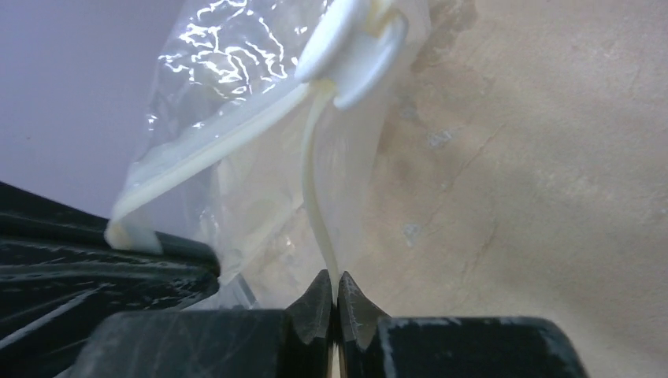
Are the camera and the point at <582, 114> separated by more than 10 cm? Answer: yes
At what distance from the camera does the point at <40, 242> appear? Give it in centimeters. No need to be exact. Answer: 9
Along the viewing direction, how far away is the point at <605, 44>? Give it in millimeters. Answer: 171
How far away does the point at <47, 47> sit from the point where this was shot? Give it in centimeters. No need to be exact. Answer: 36
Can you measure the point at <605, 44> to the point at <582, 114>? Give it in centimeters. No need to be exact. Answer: 4
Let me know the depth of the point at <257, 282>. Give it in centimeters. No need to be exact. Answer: 40
